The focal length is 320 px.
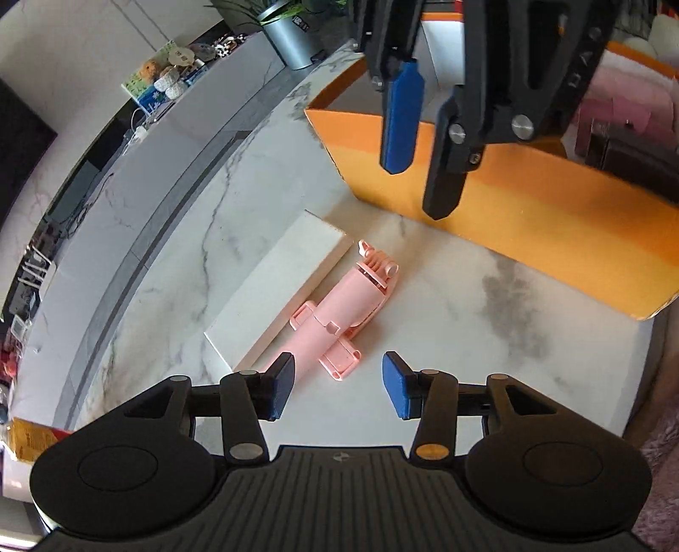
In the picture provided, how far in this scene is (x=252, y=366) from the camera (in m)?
0.270

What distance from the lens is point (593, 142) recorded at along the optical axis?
208mm

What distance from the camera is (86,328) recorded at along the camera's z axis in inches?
48.25

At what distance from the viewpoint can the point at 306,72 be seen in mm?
1463

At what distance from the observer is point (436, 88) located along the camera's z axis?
1.112ft

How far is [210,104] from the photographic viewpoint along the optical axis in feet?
4.532

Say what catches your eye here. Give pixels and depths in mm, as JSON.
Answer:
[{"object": "orange box", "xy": [530, 212], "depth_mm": 169}, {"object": "pink selfie stick", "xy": [339, 314], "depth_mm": 224}, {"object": "metal bin", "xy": [293, 38], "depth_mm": 1322}, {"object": "long white box", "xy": [276, 292], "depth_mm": 264}]

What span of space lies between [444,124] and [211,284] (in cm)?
31.4

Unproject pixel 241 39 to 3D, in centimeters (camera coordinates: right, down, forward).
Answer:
(-56.7, -139.3, 135.1)

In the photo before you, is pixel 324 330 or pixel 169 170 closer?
pixel 324 330

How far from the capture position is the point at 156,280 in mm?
401

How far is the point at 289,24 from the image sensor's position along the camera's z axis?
123.9 cm

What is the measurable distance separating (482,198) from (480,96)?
4.87 inches

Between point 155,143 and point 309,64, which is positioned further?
point 309,64

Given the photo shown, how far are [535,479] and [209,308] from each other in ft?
1.118

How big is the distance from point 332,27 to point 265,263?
2.369 m

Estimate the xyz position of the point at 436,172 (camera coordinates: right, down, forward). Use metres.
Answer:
(0.039, -0.045, 0.120)

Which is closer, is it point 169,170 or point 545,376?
point 545,376
